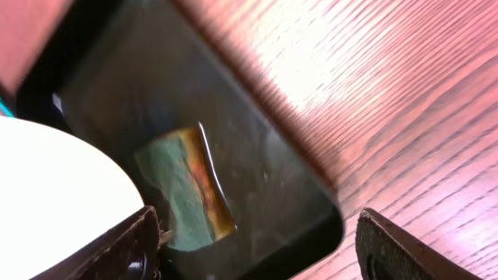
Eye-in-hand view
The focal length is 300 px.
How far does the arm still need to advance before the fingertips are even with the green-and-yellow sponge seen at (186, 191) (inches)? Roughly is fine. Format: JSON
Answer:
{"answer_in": 5}
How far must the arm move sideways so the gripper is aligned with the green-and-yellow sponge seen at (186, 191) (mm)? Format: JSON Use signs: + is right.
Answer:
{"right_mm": -56}
